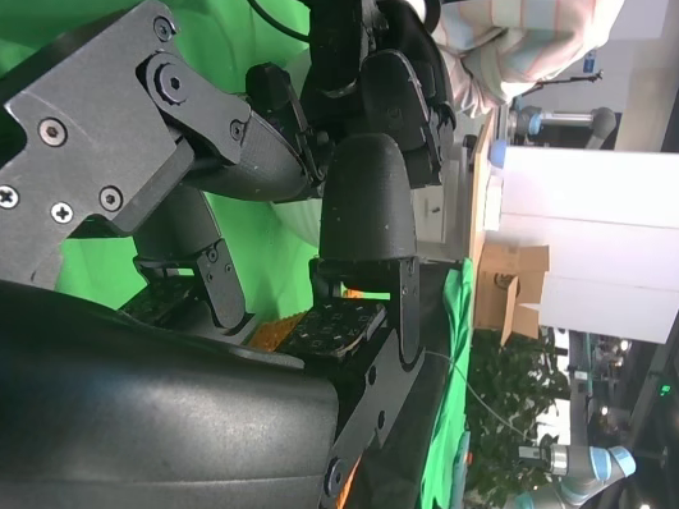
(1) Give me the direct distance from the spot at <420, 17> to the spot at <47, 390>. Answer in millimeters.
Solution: 278 millimeters
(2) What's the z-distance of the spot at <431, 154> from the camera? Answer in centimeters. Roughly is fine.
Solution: 24 centimeters
